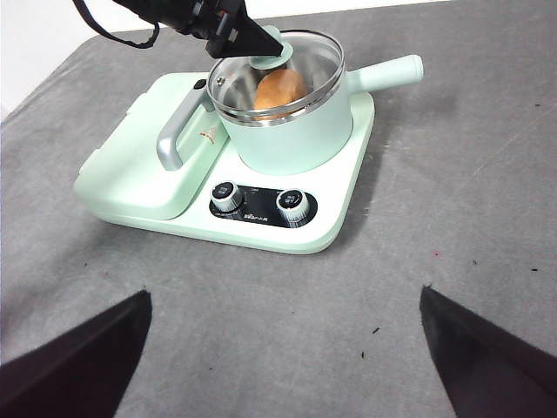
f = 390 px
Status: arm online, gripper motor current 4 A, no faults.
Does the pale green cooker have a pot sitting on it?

Yes, it does.

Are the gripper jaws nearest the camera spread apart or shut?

The gripper is open, with its jaws spread wide apart.

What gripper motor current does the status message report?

4 A

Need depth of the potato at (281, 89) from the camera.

~436 millimeters

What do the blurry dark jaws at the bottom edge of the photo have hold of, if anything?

They aren't holding or touching anything.

